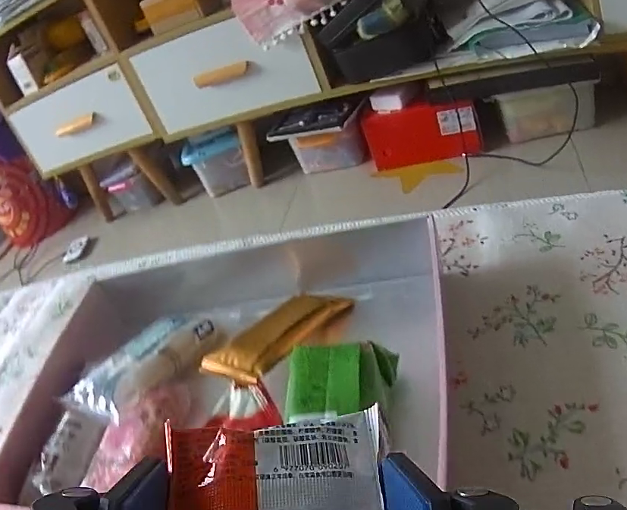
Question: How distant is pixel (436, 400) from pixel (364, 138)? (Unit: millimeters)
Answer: The straight-line distance between pixel (364, 138) and pixel (436, 400) is 948mm.

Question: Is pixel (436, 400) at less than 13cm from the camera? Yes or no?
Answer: No

